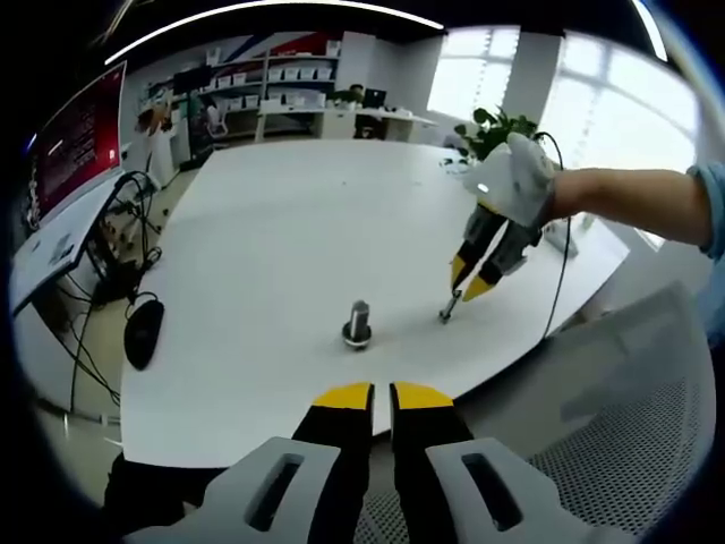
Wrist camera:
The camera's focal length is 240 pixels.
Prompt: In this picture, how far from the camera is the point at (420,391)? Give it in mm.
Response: 92 mm.

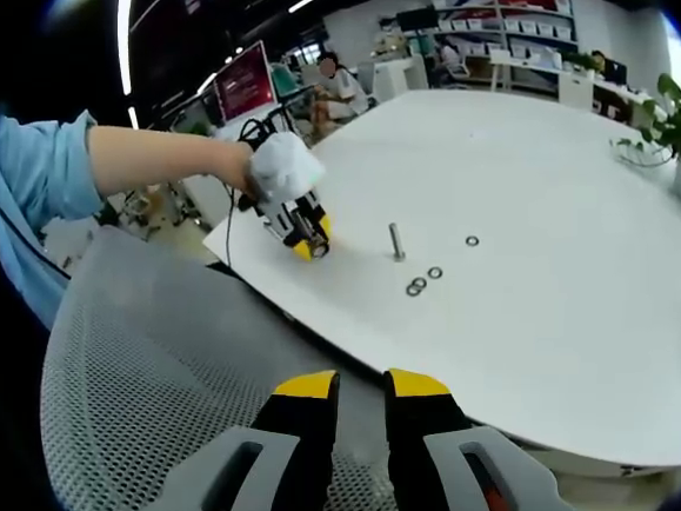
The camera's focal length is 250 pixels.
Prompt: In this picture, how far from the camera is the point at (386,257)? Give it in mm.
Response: 347 mm.

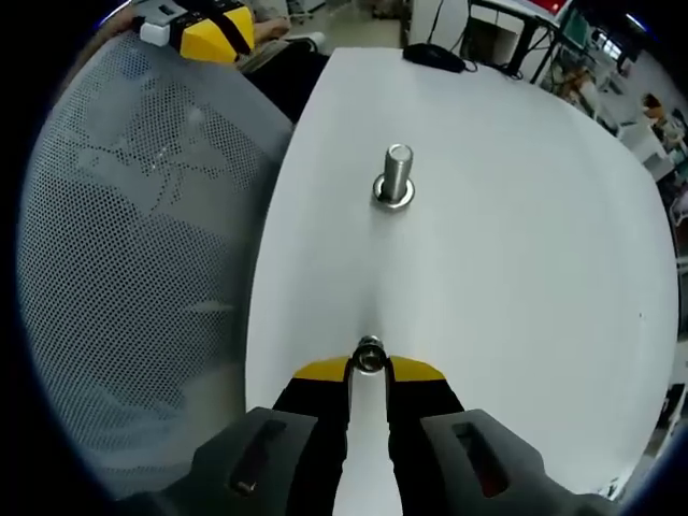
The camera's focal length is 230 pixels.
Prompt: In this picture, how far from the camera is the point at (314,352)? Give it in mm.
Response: 177 mm.

